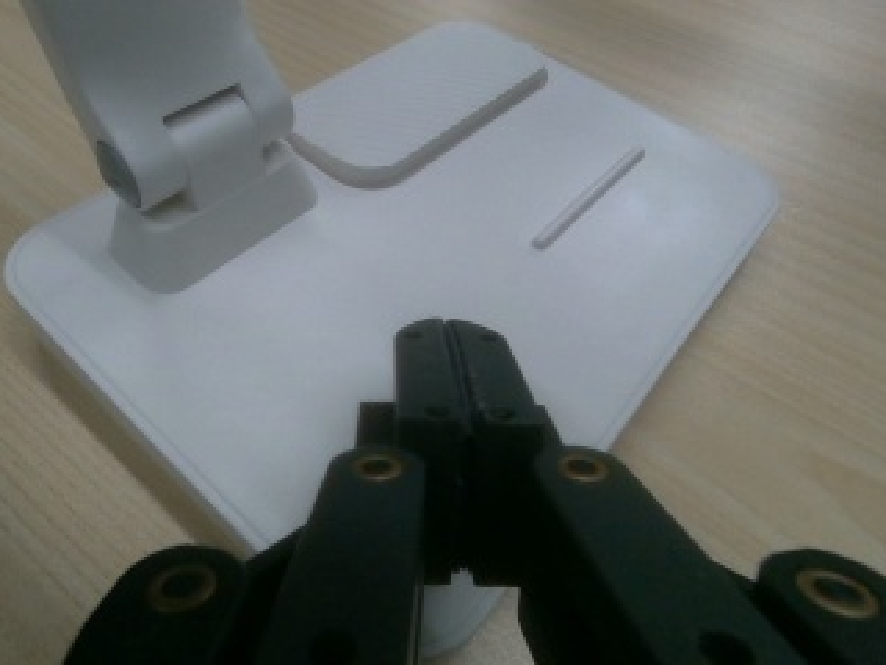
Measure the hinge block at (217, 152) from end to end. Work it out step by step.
Actual size ≈ 1.8 cm
Opposite edges: (194, 105), (236, 190)
Size in pixels = sqrt((236 - 194)^2 + (190 - 105)^2) = 95 px
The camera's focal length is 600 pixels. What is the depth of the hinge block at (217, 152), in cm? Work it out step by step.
Depth = focal length * actual size / size in pixels = 600 * 1.8 / 95 = 11.4 cm
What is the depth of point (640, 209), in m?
0.156
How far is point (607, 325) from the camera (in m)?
0.132
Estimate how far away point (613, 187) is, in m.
0.160
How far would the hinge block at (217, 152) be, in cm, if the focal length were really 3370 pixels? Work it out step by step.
Depth = focal length * actual size / size in pixels = 3370 * 1.8 / 95 = 63.9 cm
